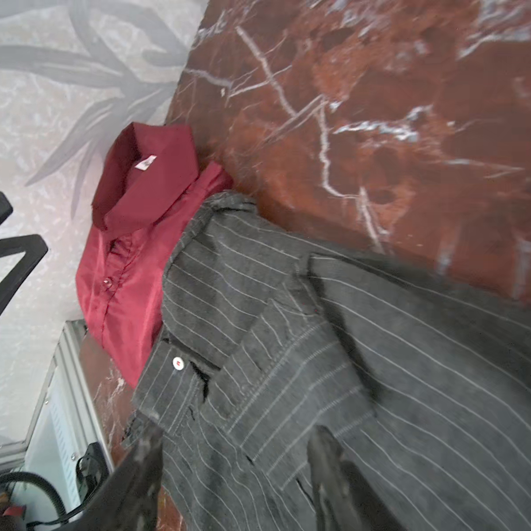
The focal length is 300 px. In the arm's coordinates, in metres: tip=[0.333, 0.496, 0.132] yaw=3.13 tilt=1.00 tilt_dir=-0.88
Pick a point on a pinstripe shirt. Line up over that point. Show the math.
Pinstripe shirt: pixel (497, 417)
Spot straight below the gripper: (352, 398)
Error right in the picture ≈ 0.058 m
Error up in the picture ≈ -0.001 m
Picture right, in the arm's axes = (cos(yaw), sin(yaw)) = (cos(3.13), sin(3.13)) = (-1.000, 0.012)
Picture up, in the arm's axes = (-sin(yaw), cos(yaw)) = (-0.012, -1.000)
Move = error right · picture right + error up · picture up = 0.058 · (-1.000, 0.012) + (-0.001) · (-0.012, -1.000) = (-0.058, 0.002) m
Goal = tip + move = (0.333, 0.496) + (-0.058, 0.002) = (0.275, 0.498) m
Length of the move = √((-0.058)² + 0.002²) = 0.058 m
Lined up to begin with (within 0.02 m)? 0.058 ≥ 0.02, so no
